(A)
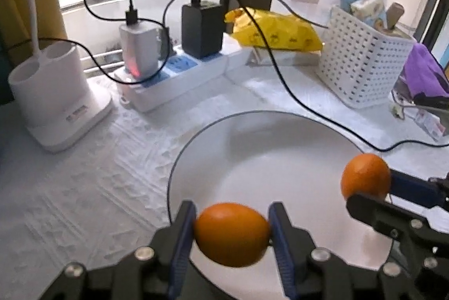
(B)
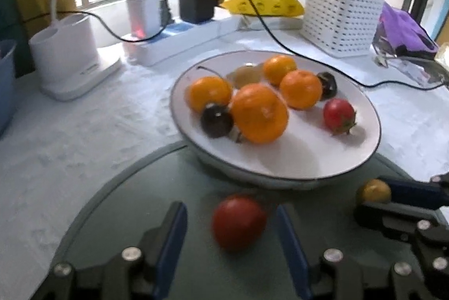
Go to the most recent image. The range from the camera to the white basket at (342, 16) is 27 centimetres.
